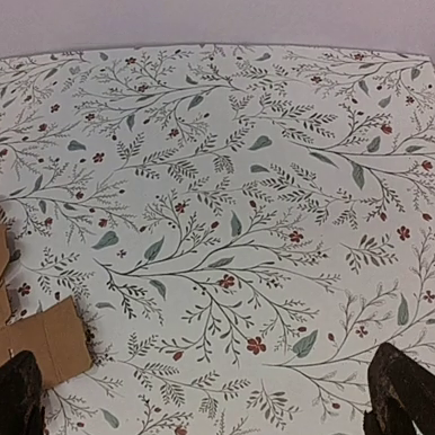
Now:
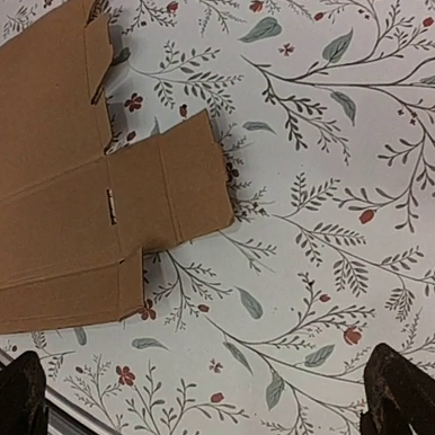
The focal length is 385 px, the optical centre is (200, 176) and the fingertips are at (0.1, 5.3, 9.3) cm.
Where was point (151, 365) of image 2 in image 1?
out of view
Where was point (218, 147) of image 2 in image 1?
[79, 320]
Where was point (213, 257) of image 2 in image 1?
[82, 390]
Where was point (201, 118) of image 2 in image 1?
[68, 302]
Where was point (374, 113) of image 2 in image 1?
[178, 291]
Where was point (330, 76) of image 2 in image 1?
[149, 269]
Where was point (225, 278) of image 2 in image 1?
[92, 403]
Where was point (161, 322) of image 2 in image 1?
out of view
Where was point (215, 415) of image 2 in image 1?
out of view
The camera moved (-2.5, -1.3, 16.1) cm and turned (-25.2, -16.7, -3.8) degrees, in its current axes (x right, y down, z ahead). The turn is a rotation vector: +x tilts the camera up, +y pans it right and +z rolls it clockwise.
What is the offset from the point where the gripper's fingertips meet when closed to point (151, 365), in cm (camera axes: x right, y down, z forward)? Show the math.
In image 1: out of view, so can't triangulate
Depth by eye ≈ 27.5 cm
Right of the camera ≈ -3.8 cm
Down from the camera ≈ 14.8 cm
From the fingertips = (right, down, depth) - fingertips = (-3.8, 14.8, 27.5) - (0.1, 5.3, 9.3) = (-3.9, 9.5, 18.2) cm
Between the fingers? no
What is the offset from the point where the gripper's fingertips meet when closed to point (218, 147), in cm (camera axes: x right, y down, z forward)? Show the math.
In image 1: (79, 320)
Lens distortion: too large to triangulate
Depth by eye ≈ 26.5 cm
Right of the camera = (x - centre x) · depth / focal length = (218 - 200) · 26.5 / 385 = 1.2 cm
Down from the camera = (y - centre y) · depth / focal length = (147 - 176) · 26.5 / 385 = -2.0 cm
From the fingertips = (right, down, depth) - fingertips = (1.2, -2.0, 26.5) - (0.1, 5.3, 9.3) = (1.1, -7.3, 17.2) cm
Between the fingers? no
